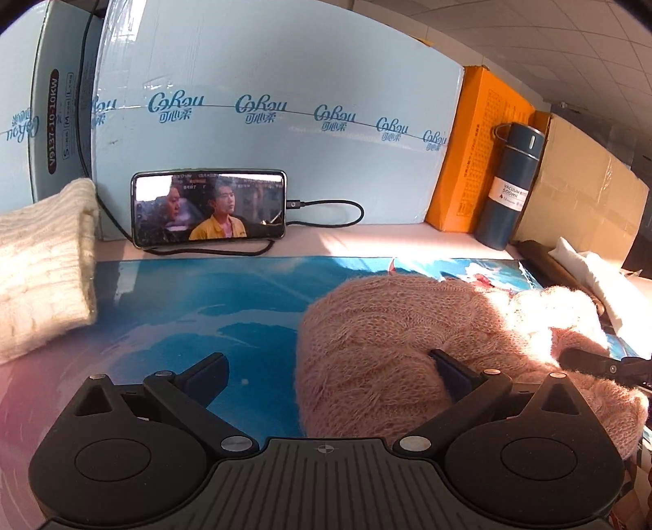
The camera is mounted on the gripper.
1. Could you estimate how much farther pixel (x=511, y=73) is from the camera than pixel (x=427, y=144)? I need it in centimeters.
324.4 cm
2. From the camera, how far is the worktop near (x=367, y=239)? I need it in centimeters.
38.7 cm
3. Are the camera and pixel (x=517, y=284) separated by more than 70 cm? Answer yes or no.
no
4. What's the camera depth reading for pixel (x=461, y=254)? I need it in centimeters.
41.5 cm
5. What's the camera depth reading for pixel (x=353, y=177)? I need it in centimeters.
37.6 cm
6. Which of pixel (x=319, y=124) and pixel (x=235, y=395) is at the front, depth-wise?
pixel (x=235, y=395)
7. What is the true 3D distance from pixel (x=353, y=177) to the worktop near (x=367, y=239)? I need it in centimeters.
8.1 cm
